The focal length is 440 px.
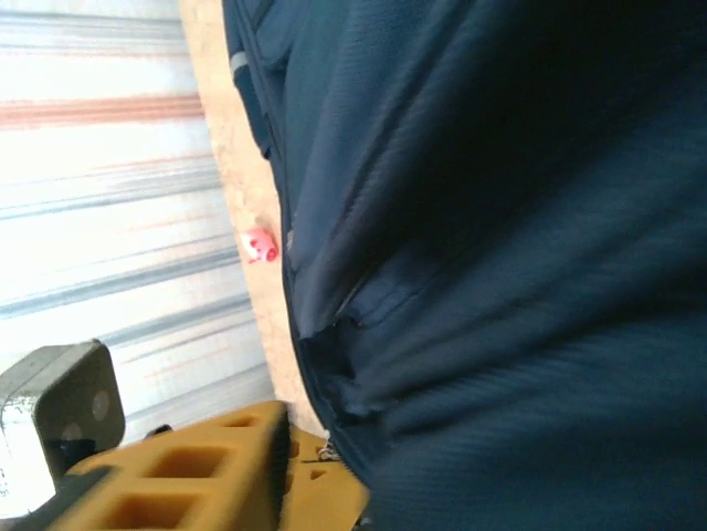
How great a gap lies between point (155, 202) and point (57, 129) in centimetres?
14.1

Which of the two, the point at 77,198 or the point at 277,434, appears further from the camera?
the point at 77,198

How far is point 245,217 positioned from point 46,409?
0.432 m

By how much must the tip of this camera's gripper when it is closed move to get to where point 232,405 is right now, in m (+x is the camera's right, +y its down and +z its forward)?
(-0.181, 0.183, 0.566)

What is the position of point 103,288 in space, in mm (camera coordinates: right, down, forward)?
(-325, 33, 568)

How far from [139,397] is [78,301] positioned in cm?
15.2

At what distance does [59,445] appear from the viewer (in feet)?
0.444

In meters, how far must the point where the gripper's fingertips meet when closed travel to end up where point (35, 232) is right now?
0.585

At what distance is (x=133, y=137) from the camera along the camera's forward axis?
0.586 m

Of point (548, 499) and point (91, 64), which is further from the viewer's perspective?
point (91, 64)

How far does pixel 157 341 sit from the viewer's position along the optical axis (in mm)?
603

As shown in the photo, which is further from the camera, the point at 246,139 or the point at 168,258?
the point at 168,258

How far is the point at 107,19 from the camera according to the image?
56.5 cm

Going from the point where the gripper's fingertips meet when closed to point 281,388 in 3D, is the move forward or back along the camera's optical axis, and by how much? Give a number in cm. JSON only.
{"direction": "forward", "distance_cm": 50.5}

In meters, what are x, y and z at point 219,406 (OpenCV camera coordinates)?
(-0.197, 0.215, 0.649)

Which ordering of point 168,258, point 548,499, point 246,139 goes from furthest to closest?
point 168,258
point 246,139
point 548,499

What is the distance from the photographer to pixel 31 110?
524 mm

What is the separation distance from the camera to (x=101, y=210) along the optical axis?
0.566 meters

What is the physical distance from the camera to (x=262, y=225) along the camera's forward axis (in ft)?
1.672

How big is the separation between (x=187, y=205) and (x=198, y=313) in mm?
157

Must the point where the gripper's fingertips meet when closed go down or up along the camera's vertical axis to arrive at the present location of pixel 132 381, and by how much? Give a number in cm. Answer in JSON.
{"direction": "down", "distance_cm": 12.6}

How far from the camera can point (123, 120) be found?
0.579 meters

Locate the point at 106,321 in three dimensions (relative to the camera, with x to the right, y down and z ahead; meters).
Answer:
(-0.322, 0.077, 0.570)

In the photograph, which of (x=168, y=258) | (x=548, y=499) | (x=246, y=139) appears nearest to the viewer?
(x=548, y=499)

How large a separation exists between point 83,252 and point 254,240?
24.8 centimetres

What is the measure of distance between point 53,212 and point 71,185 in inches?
1.60

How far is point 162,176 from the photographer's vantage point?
0.607 meters
